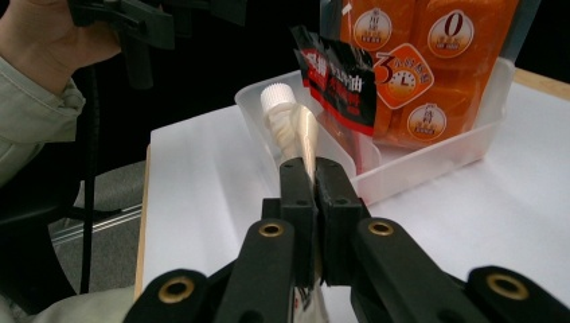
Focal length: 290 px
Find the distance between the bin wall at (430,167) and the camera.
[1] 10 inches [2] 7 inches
1
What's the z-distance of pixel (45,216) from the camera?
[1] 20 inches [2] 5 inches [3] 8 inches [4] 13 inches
4
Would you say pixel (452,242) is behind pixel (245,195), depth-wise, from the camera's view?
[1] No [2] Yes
1
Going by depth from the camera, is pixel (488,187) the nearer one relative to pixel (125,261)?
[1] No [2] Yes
2
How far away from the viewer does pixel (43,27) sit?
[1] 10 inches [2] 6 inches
1
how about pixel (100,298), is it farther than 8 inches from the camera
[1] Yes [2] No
1
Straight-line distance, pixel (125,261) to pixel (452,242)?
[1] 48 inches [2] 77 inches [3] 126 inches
1
